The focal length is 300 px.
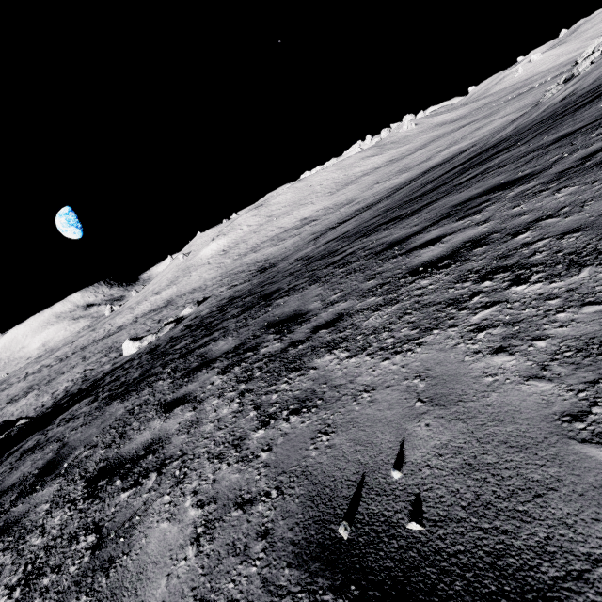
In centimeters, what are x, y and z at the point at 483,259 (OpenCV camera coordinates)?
(169, -39, 278)

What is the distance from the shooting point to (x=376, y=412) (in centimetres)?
171

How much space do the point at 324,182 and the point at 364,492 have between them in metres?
76.9

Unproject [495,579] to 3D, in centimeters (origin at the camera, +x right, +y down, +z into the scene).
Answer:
(54, 78, 84)

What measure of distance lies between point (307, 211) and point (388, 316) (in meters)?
58.2

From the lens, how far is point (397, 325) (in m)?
2.52

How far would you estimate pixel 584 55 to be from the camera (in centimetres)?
1434

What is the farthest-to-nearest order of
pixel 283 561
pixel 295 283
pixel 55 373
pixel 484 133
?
pixel 55 373
pixel 484 133
pixel 295 283
pixel 283 561

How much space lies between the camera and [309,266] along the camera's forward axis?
9.55 metres

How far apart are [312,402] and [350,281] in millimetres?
2857

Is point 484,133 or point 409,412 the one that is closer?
point 409,412

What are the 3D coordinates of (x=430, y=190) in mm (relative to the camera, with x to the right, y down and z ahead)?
(4451, -3804, 10359)

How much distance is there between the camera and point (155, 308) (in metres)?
52.5

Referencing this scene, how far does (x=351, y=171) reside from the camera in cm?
7006

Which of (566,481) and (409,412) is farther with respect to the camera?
(409,412)

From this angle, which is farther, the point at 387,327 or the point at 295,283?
the point at 295,283

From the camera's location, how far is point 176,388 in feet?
15.3

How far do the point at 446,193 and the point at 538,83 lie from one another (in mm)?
84457

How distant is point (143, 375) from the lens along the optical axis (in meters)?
7.79

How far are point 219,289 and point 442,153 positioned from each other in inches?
1375

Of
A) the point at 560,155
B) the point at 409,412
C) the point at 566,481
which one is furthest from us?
the point at 560,155

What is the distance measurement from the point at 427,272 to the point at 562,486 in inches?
100

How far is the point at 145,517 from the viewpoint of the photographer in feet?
6.64
